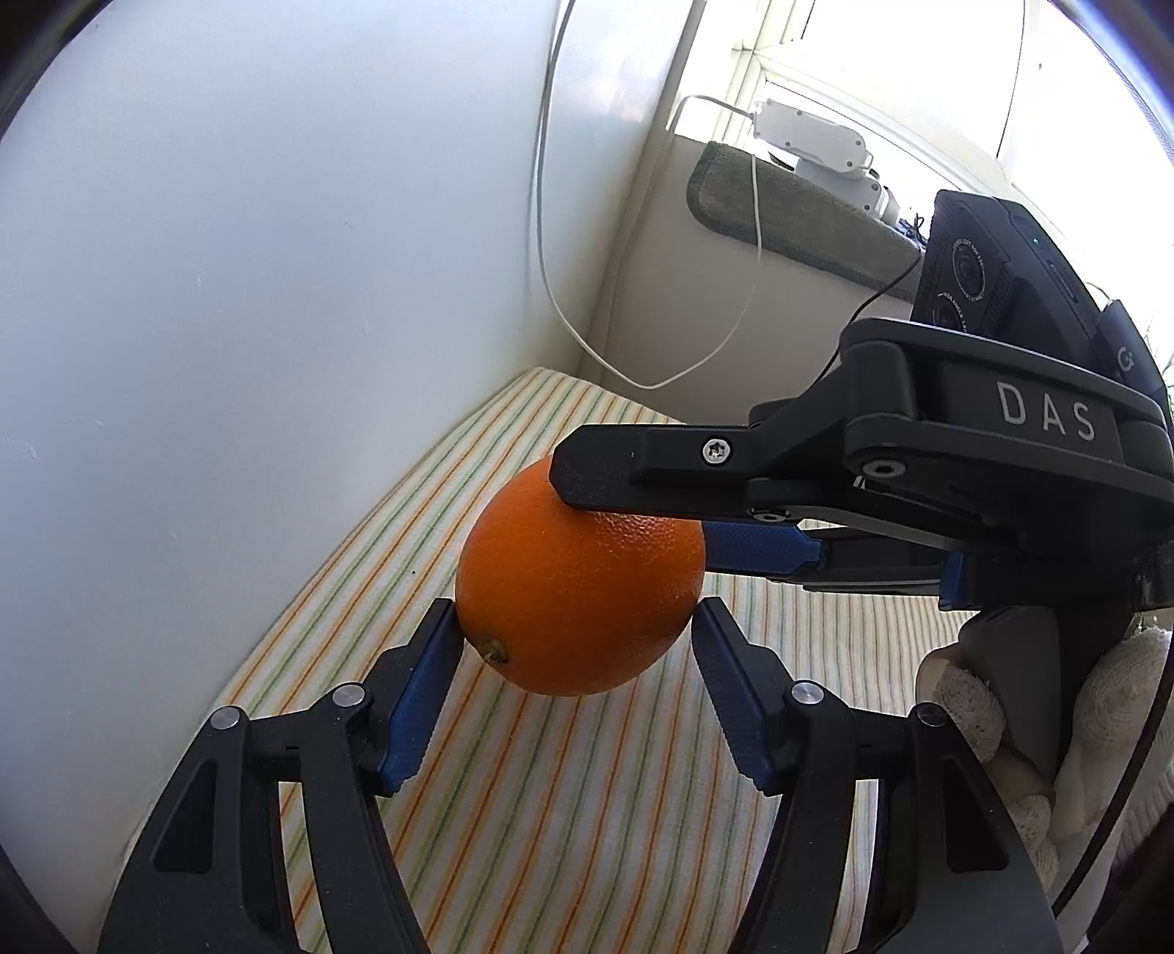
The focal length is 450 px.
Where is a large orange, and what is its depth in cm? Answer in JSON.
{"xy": [569, 601], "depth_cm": 9.5}
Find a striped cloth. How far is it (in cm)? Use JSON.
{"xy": [596, 823], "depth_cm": 11.0}
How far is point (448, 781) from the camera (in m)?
0.11
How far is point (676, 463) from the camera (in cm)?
8.0
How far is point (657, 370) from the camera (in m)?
0.42
